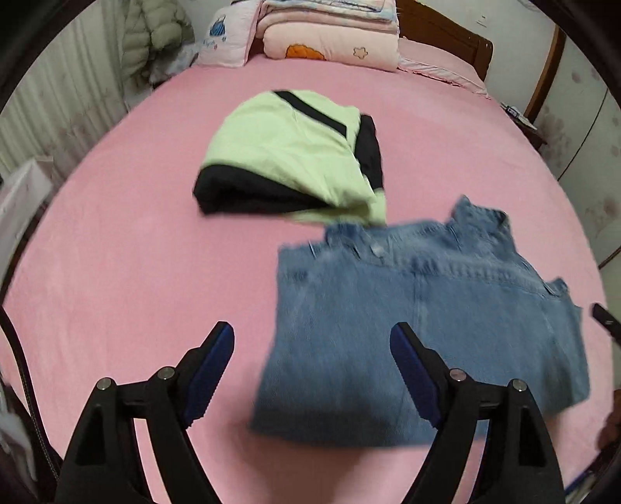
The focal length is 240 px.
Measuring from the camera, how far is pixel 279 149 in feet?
1.026

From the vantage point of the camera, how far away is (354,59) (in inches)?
30.20

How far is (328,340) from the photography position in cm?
22.0

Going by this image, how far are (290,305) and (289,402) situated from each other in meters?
0.096

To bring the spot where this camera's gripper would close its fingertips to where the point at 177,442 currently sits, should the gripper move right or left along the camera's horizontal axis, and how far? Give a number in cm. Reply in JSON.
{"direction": "left", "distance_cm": 3.4}

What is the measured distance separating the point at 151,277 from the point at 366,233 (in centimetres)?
28.4

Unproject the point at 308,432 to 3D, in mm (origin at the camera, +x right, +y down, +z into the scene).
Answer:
(-1, 153, 175)

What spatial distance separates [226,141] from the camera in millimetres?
302

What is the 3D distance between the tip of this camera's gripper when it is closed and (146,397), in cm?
9.2

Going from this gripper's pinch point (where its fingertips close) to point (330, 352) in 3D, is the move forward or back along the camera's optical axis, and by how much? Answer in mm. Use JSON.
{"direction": "forward", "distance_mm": 83}

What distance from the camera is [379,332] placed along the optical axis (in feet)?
0.754

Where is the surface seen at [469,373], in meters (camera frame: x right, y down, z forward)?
(0.183, 0.128, 0.208)

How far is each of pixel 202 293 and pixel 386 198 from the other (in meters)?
0.288

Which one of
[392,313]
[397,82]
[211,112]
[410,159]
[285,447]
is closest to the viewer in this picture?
[285,447]

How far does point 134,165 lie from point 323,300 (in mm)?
494

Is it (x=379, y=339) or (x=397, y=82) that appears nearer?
(x=379, y=339)

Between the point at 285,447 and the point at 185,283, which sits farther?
the point at 185,283

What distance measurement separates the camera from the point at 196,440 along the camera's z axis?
16.8 centimetres

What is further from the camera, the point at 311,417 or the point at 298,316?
the point at 298,316

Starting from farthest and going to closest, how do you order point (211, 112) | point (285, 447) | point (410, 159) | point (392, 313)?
point (211, 112), point (410, 159), point (392, 313), point (285, 447)

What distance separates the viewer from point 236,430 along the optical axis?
7.15 inches

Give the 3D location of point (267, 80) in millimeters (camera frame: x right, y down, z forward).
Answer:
(-143, -617, 632)

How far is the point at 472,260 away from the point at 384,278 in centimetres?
14.9

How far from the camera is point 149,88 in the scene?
1.063 meters

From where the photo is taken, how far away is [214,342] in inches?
3.55

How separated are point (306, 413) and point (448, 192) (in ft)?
1.334

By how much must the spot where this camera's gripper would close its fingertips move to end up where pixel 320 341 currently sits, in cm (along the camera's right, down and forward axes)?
(1.0, 4.0, 8.9)
